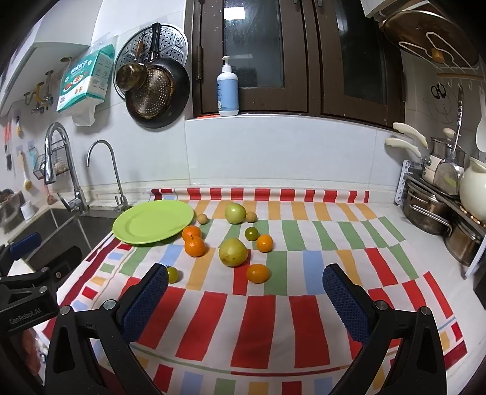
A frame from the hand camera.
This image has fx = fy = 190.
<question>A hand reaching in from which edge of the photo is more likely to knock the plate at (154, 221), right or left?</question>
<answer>left</answer>
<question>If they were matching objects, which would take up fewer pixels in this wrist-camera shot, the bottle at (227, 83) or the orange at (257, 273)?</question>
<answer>the bottle</answer>
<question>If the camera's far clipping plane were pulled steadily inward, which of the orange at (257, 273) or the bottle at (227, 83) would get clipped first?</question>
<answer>the bottle</answer>
